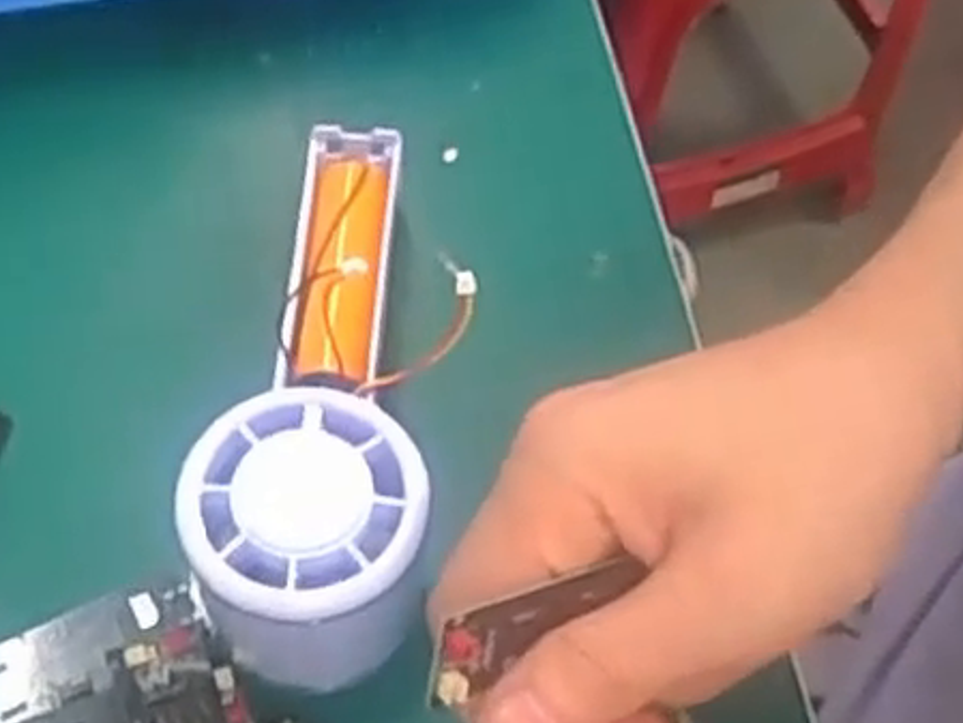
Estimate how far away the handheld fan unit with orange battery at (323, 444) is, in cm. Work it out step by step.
Edge pixels: (316, 128), (316, 696)
Real span ≈ 14.9 cm
Span in pixels = 696 - 128 = 568 px
Focal length ≈ 1440 px
Distance from the camera = focal length * real span / span in pixels = 1440 * 14.9 / 568 = 37.8 cm
